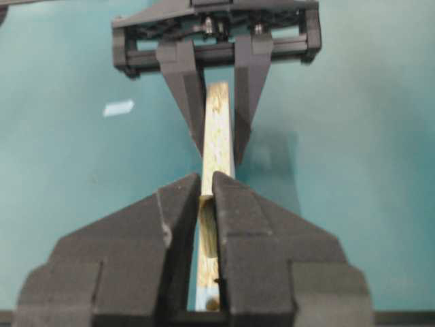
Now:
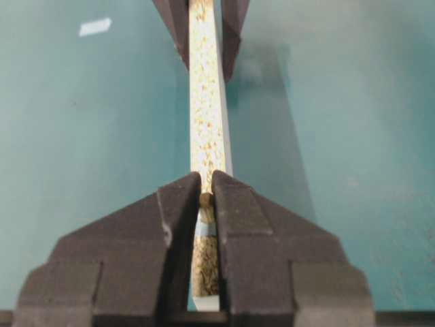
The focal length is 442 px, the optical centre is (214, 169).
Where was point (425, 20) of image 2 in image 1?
[429, 118]
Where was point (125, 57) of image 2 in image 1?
[143, 138]
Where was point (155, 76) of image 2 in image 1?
[170, 157]
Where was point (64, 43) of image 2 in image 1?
[88, 122]
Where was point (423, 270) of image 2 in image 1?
out of view
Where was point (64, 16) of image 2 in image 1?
[90, 98]
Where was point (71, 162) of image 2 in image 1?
hidden
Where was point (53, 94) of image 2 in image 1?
[72, 168]
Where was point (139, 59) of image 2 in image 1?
[156, 140]
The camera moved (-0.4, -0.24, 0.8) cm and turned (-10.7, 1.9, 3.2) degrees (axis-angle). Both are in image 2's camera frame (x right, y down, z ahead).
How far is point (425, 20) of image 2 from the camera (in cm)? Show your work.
Same point in image 1: (429, 118)
Lens distortion: small
With the camera's turn undone = (429, 118) rotated by (10.7, -1.9, -3.2) degrees = (414, 21)
Disparity in x = 414 - 425 = -11 px
Pixels from centre = 414 - 214 = 200 px
Depth = (focal length · move right - pixels from centre · move ahead) / disparity = (442 · (-0.4) - 200 · 0.8) / (-11) = (-176.8 - 160) / (-11) = -336.8 / (-11) = 30.6 cm
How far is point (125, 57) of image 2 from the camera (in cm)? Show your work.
Same point in image 1: (143, 138)
Lens distortion: small
With the camera's turn undone = (143, 138) rotated by (10.7, -1.9, -3.2) degrees = (121, 57)
Disparity in x = 121 - 125 = -4 px, too small to triangulate
Depth ≈ 32.6 cm
